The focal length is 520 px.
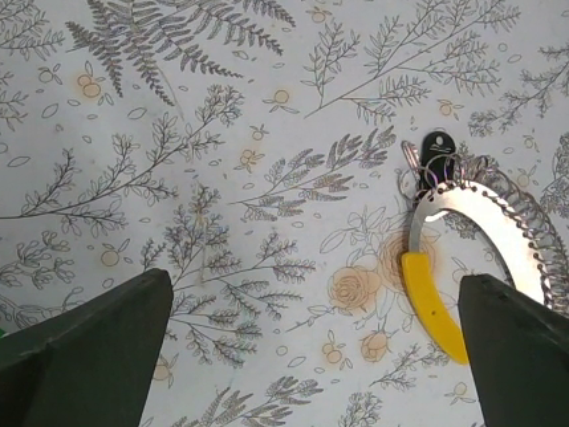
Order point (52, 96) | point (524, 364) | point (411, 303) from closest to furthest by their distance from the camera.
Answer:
point (524, 364) < point (52, 96) < point (411, 303)

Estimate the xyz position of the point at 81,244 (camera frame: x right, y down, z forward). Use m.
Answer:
(-0.110, 0.017, 0.289)

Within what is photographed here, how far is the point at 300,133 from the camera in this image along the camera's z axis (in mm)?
311

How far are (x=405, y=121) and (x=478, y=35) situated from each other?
0.08 m

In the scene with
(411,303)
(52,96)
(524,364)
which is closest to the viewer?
(524,364)

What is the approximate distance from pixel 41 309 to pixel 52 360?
8.57 inches

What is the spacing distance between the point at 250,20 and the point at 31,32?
120 mm

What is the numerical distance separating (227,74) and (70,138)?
94 mm

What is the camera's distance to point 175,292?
0.30 metres

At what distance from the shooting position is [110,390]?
0.363 ft

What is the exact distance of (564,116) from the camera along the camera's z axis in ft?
1.12

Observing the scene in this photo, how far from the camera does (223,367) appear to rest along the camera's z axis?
0.978 ft

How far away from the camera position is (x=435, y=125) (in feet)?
1.07

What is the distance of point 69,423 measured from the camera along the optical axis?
0.09 m

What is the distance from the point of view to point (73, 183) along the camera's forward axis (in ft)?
0.95

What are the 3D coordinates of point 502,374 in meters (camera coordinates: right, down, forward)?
(0.050, 0.037, 0.114)

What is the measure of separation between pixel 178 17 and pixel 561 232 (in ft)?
0.93

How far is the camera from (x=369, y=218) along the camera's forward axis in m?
0.32

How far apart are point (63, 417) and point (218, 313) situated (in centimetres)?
20.8

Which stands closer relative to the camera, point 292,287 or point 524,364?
point 524,364

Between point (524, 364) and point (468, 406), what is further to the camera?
point (468, 406)

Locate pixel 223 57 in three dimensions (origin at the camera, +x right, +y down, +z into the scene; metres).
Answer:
(-0.035, -0.091, 0.306)

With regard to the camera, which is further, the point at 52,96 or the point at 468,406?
the point at 468,406
